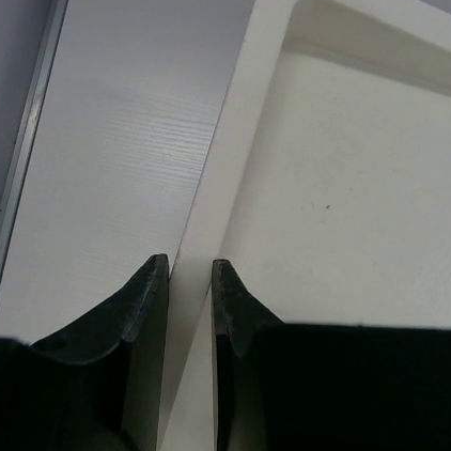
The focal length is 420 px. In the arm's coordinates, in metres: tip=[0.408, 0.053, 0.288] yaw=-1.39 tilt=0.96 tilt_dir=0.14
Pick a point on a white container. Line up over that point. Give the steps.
White container: pixel (373, 191)
Spot straight below the gripper: (188, 266)
Error right in the picture ≈ 0.079 m
Error up in the picture ≈ 0.031 m
Picture right, in the arm's axes = (cos(yaw), sin(yaw)) = (cos(-1.39), sin(-1.39)) = (0.180, -0.984)
Picture up, in the arm's axes = (-sin(yaw), cos(yaw)) = (0.984, 0.180)
Move = error right × picture right + error up × picture up = 0.079 × (0.180, -0.984) + 0.031 × (0.984, 0.180) = (0.045, -0.072) m
New position = tip + move = (0.408, 0.053) + (0.045, -0.072) = (0.453, -0.019) m
Distance to move = √(0.045² + (-0.072)²) = 0.085 m
Lined up to begin with (within 0.02 m)? 0.085 ≥ 0.02, so no
